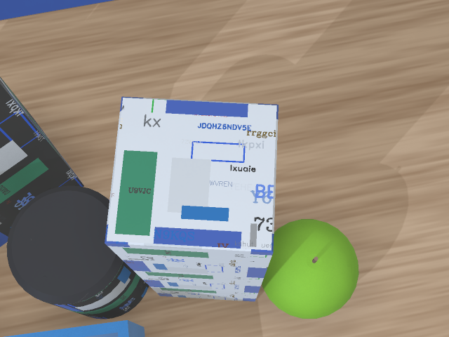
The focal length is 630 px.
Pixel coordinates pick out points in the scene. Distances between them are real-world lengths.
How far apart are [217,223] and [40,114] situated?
28.7cm

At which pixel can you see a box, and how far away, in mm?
(195, 195), 261 mm

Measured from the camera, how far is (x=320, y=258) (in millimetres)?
400

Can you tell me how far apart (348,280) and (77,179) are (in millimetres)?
205

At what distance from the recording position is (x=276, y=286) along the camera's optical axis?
40.7cm

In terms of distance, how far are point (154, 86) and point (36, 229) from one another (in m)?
0.192

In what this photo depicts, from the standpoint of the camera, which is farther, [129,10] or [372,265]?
[129,10]

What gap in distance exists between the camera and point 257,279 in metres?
0.337

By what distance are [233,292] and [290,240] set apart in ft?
0.161

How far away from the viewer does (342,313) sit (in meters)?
0.450

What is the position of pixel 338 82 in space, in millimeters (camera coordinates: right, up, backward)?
(91, 68, -503)

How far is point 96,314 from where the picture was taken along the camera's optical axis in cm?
41.0

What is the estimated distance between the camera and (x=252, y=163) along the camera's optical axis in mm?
265

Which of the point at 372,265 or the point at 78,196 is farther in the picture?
the point at 372,265

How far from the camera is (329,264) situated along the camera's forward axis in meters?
0.400

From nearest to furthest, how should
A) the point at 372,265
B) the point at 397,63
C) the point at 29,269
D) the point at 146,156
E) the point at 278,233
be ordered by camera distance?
the point at 146,156 < the point at 29,269 < the point at 278,233 < the point at 372,265 < the point at 397,63

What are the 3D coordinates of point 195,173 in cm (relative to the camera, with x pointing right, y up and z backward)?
(-1.2, -0.2, -26.4)

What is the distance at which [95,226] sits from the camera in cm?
34.6
